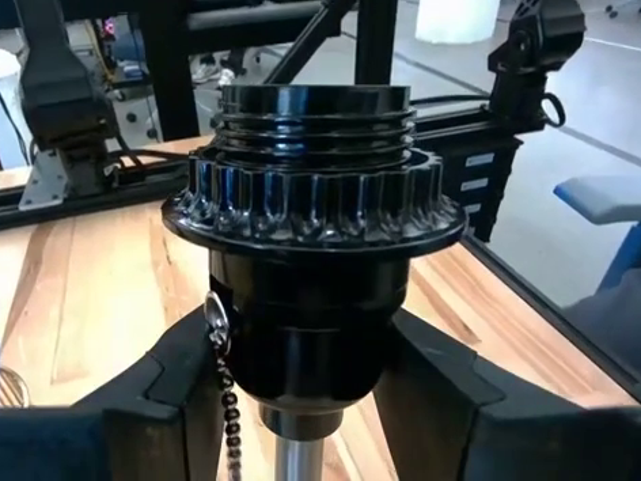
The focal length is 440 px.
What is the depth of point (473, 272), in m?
0.399
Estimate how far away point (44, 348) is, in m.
0.358
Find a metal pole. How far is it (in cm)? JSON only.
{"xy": [298, 454], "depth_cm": 9.9}
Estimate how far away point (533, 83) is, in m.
0.598
